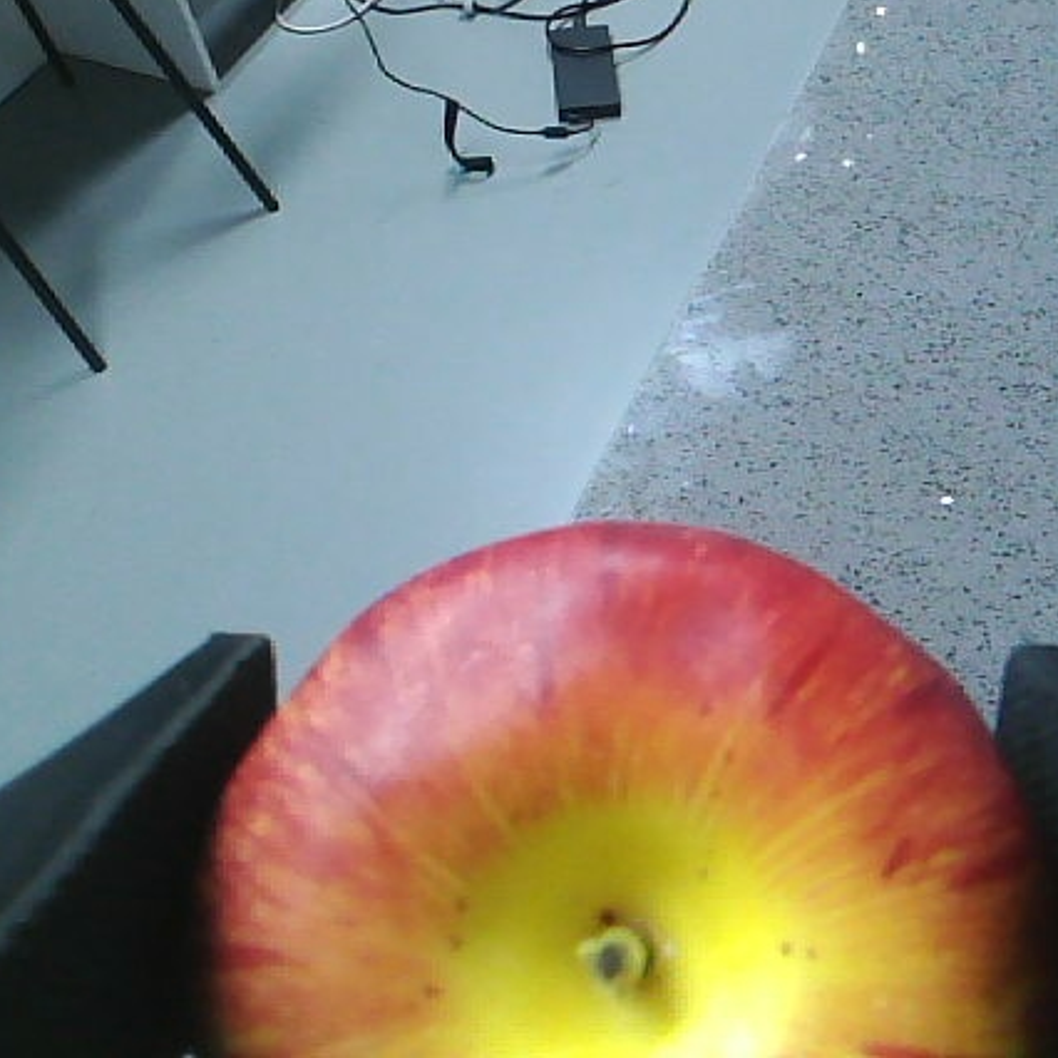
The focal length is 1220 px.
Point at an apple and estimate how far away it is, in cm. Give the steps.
Position in the image: (617, 791)
Opposite edges: (227, 789), (1017, 789)
Size in pixels = 1017 − 227 = 790 px
Physical size ≈ 6.3 cm
Depth = focal length × physical size / size in pixels = 1220 × 6.3 / 790 = 9.7 cm
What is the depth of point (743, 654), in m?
0.10
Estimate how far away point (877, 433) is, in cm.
48.1
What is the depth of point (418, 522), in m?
1.48
